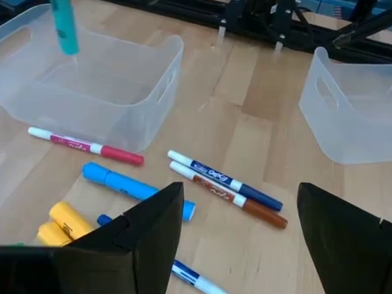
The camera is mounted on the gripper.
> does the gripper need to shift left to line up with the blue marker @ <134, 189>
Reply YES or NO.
YES
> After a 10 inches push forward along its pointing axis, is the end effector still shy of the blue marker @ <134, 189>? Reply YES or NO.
NO
